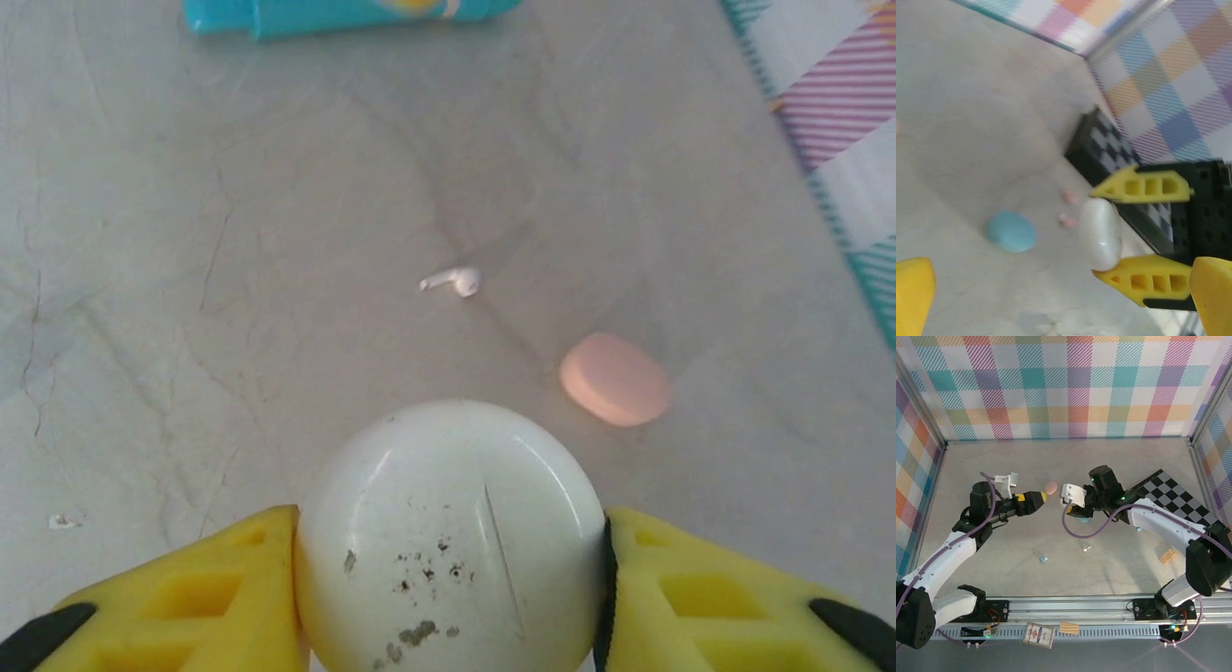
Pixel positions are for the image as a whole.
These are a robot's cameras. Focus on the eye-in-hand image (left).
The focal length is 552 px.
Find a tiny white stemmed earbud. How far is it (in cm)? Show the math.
Position in the image: (455, 282)
Endpoints: (429, 275), (479, 284)
Apparent size = sqrt((479 - 429)^2 + (284 - 275)^2) = 51 px
Real size ≈ 2.9 cm
Distance from the camera = focal length * real size / apparent size = 552 * 2.9 / 51 = 31.4 cm
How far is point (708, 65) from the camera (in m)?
0.50
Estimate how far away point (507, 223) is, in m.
0.34
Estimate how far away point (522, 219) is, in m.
0.35
